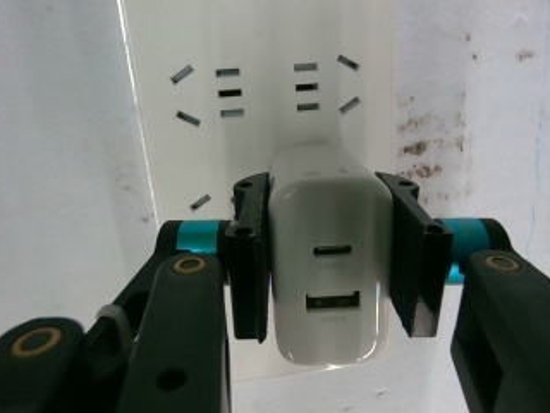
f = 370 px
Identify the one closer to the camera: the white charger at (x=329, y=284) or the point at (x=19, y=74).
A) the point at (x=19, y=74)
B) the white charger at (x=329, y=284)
B)
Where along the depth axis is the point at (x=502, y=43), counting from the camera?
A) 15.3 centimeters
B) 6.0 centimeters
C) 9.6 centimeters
A)
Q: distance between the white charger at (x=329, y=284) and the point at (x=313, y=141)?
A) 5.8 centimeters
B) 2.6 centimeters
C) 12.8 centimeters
A)
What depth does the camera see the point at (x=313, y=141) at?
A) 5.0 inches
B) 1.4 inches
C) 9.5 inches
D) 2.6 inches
A)
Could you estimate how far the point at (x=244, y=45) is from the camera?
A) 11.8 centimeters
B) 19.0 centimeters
A)
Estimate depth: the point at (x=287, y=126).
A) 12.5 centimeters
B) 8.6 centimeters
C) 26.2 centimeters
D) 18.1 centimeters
A)
